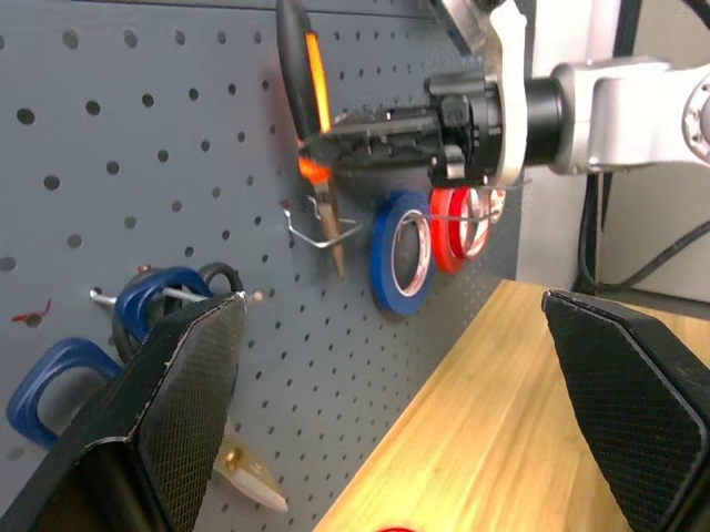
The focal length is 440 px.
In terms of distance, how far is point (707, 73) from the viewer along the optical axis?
8.77 inches

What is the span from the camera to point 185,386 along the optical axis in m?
0.07

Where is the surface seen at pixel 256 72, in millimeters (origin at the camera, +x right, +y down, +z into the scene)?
(-52, -105, 233)

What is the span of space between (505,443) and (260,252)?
12.70 inches

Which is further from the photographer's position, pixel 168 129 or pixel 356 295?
pixel 356 295

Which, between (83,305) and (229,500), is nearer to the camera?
(83,305)

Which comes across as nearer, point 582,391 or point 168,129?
point 582,391

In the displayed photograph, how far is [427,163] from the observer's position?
0.25 meters

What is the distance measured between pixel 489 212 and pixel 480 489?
0.28 m

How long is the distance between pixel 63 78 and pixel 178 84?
0.05 metres

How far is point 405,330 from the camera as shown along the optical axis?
440mm

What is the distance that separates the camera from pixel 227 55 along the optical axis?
0.22 meters

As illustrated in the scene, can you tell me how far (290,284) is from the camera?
0.28 meters

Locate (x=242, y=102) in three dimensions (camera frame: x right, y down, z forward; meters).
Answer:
(-0.059, -0.088, 0.229)

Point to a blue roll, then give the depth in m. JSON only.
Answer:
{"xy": [399, 249], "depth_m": 0.386}

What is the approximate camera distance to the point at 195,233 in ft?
0.72

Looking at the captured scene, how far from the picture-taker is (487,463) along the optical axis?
409 millimetres

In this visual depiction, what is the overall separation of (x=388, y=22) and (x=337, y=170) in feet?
0.51
